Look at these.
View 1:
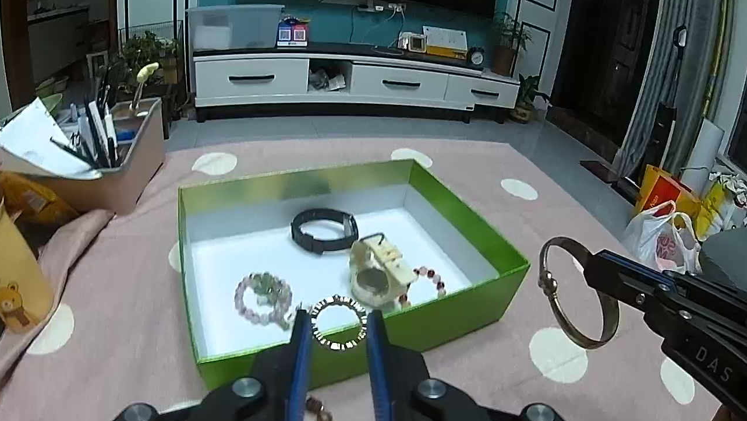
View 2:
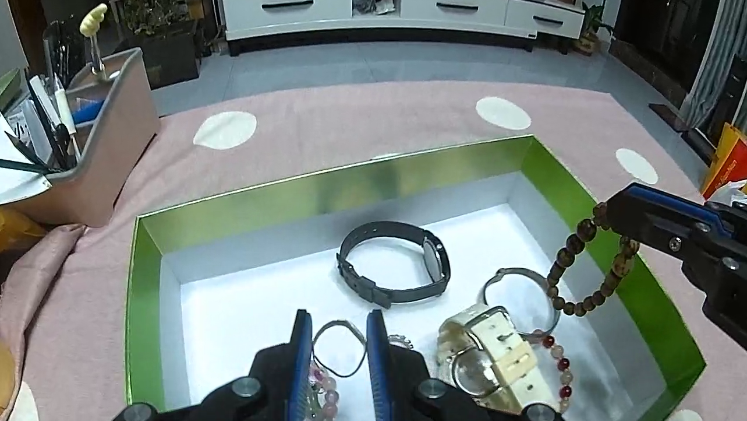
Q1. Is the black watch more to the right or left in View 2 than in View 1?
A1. Right

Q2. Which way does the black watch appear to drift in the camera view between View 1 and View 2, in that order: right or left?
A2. Right

